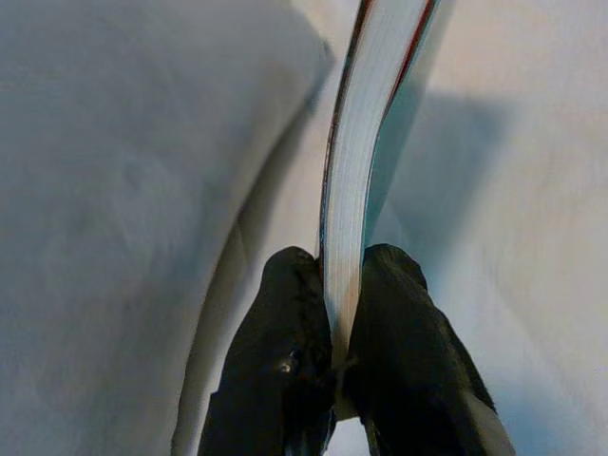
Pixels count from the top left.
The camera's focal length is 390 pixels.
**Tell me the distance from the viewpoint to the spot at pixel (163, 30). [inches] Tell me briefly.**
Approximately 9.2 in.

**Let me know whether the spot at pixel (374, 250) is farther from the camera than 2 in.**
Yep.

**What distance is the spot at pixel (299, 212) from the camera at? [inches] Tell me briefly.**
Depth: 11.8 in.

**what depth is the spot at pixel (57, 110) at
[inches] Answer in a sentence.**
That's 7.3 in.

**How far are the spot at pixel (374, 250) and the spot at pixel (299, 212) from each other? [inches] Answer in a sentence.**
They're about 8.7 in apart.

